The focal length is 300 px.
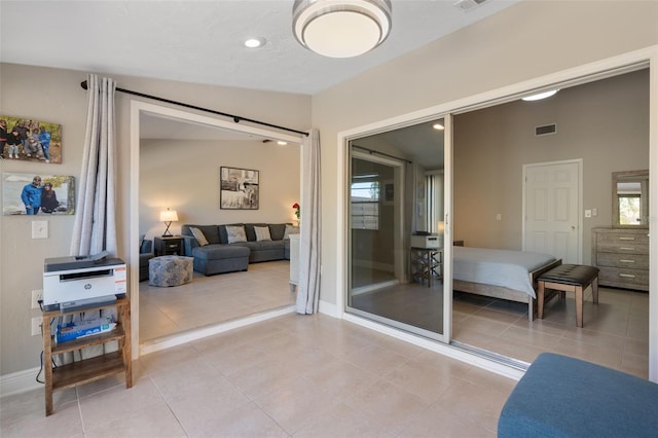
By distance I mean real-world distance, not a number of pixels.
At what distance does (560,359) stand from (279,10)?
2.58 metres

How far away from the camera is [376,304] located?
130 inches

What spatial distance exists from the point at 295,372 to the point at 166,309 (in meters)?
2.22

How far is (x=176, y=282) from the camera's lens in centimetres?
491

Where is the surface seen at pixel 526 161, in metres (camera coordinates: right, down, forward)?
(3.56, -1.03, 5.38)

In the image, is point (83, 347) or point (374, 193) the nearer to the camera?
point (83, 347)

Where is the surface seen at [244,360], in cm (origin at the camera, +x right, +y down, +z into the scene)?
(-70, 117, 248)

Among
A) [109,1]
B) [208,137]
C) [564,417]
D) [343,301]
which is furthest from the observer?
[208,137]

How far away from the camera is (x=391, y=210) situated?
3221 mm

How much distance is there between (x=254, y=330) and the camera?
123 inches

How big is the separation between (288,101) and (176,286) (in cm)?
345

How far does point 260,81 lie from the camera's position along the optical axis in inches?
120

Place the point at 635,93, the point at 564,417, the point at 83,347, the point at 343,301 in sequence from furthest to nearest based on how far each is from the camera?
the point at 635,93, the point at 343,301, the point at 83,347, the point at 564,417

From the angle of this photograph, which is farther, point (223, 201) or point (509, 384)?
point (223, 201)

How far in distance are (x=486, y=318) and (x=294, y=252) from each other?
2.60 metres

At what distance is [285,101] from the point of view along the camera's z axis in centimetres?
355

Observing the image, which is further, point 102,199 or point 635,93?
point 635,93

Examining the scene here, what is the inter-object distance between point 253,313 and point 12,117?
262 centimetres

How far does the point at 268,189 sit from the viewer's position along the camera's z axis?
8.52 meters

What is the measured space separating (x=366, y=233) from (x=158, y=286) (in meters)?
3.60

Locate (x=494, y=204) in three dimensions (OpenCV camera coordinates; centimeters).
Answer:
(318, -29, 578)

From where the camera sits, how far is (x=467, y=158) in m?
6.17

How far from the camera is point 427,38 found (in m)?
2.53
